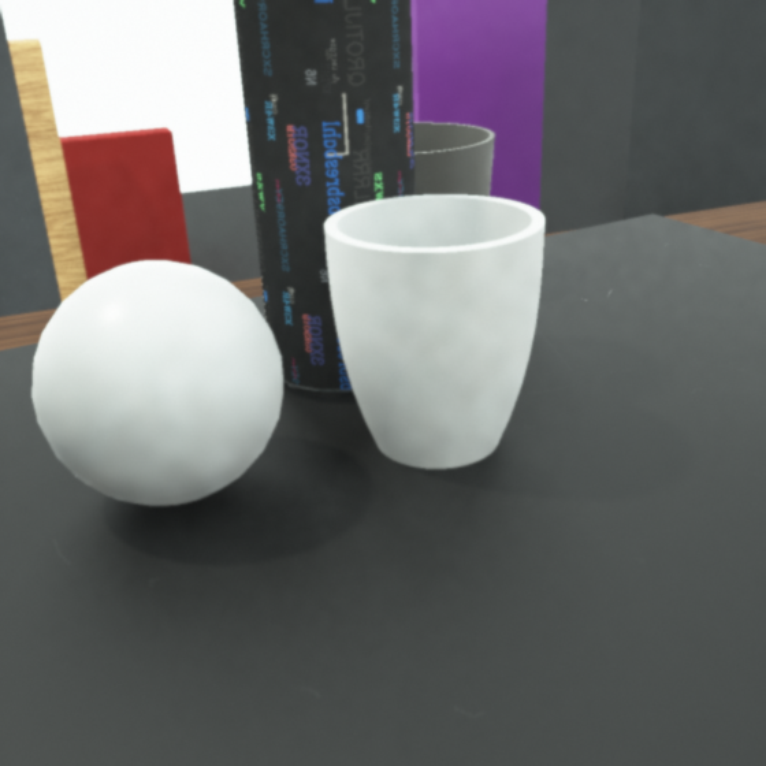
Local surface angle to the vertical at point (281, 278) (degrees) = 0
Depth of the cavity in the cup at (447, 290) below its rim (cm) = 6.3
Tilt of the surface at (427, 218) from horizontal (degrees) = 90
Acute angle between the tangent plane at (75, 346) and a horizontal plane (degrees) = 50
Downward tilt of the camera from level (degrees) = 25
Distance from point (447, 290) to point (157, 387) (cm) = 7.3
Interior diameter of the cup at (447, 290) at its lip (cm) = 5.3
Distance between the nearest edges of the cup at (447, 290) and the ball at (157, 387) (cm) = 1.8
